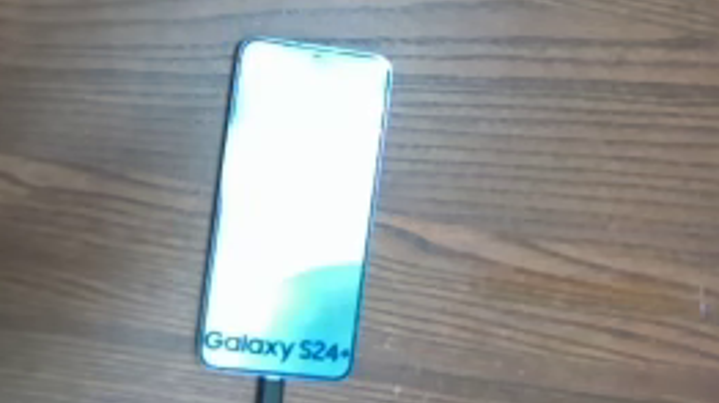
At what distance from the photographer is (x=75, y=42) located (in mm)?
401

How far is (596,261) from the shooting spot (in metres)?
0.481

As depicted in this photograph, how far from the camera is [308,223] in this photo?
1.411 feet

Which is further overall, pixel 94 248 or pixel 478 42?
pixel 478 42

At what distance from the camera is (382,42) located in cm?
44.0

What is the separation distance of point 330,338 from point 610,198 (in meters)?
0.164

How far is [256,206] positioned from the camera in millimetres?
423

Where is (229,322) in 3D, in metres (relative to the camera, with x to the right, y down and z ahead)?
(-0.062, 0.056, 0.424)

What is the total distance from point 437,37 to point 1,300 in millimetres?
245

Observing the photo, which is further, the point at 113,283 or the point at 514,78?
the point at 514,78

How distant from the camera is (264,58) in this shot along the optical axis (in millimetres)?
417

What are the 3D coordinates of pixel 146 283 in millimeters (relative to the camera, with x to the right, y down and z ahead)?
(-101, 39, 420)

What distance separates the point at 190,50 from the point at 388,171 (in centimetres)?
11.4

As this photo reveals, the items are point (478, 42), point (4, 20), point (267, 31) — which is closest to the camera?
point (4, 20)

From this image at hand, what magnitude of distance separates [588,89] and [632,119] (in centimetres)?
2.9

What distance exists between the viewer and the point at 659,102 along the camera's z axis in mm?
483

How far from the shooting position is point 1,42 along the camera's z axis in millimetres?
392

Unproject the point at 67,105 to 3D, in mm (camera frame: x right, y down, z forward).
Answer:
(-137, -44, 403)

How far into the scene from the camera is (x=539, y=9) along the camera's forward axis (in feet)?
1.511

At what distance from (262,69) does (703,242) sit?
0.253 m

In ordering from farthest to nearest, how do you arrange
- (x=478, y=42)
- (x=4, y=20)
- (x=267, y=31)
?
(x=478, y=42) → (x=267, y=31) → (x=4, y=20)

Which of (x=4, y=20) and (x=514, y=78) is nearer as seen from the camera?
(x=4, y=20)

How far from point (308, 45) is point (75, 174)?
0.126m
